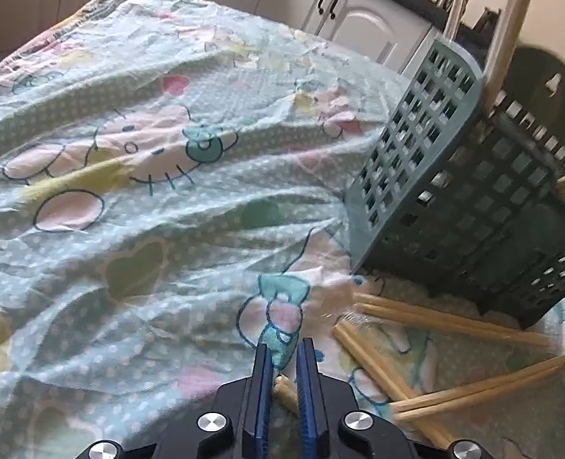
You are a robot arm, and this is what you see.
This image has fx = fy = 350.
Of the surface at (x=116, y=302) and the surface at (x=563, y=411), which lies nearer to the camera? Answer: surface at (x=116, y=302)
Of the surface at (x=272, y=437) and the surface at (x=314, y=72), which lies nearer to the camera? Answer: surface at (x=272, y=437)
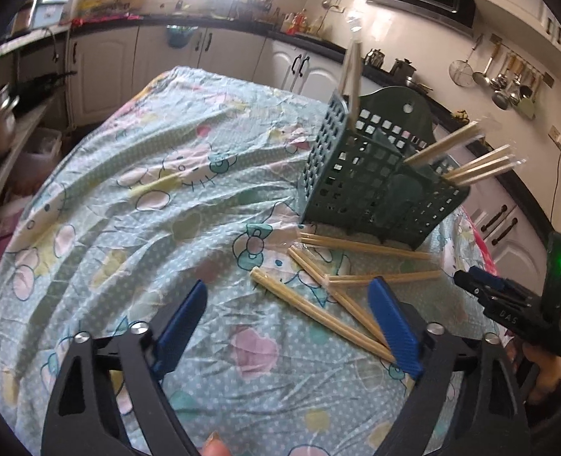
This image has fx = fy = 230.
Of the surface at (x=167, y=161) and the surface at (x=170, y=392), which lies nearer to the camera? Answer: surface at (x=170, y=392)
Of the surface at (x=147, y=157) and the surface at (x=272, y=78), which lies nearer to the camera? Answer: surface at (x=147, y=157)
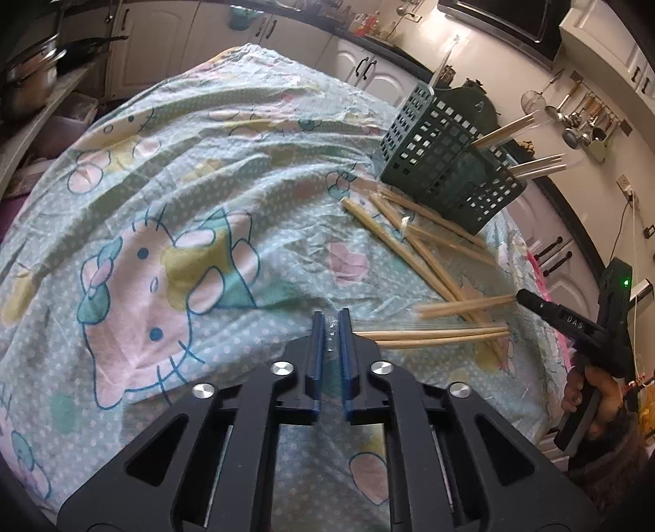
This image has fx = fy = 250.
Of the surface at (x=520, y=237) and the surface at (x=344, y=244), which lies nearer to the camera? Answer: surface at (x=344, y=244)
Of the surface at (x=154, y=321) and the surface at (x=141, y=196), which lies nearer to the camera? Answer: surface at (x=154, y=321)
